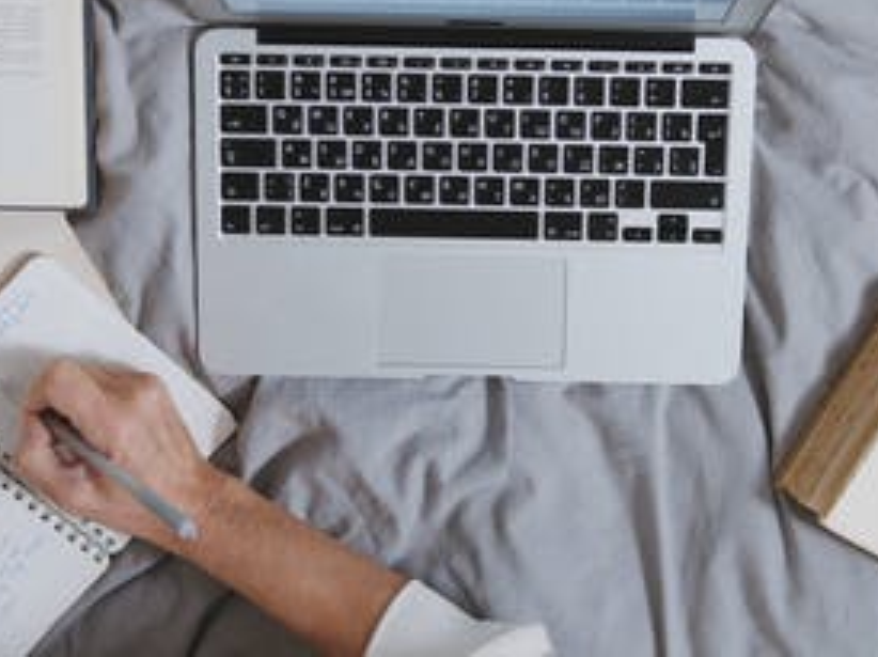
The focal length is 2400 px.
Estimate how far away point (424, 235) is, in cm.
128.1
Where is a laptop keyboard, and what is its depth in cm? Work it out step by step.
Pixel: (469, 149)
Edges: (219, 142), (725, 155)
Apparent size = sqrt((725 - 219)**2 + (155 - 142)**2) = 506 px
Real size ~ 26.8 cm
Distance from the camera = focal length * real size / apparent size = 2400 * 26.8 / 506 = 127.1 cm
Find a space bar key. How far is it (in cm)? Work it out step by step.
Pixel: (456, 225)
Edges: (370, 219), (536, 225)
Apparent size = sqrt((536 - 370)**2 + (225 - 219)**2) = 166 px
Real size ~ 8.9 cm
Distance from the camera = focal length * real size / apparent size = 2400 * 8.9 / 166 = 128.7 cm
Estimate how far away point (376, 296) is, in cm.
128.7
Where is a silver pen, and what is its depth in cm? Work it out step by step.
Pixel: (120, 475)
Edges: (40, 415), (197, 536)
Apparent size = sqrt((197 - 40)**2 + (536 - 415)**2) = 198 px
Real size ~ 10.3 cm
Distance from the camera = focal length * real size / apparent size = 2400 * 10.3 / 198 = 124.8 cm
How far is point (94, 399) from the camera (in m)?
1.265
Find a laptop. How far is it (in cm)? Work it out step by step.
Pixel: (469, 149)
Edges: (193, 136), (745, 155)
Apparent size = sqrt((745 - 193)**2 + (155 - 136)**2) = 552 px
Real size ~ 29.2 cm
Distance from the camera = focal length * real size / apparent size = 2400 * 29.2 / 552 = 127.0 cm
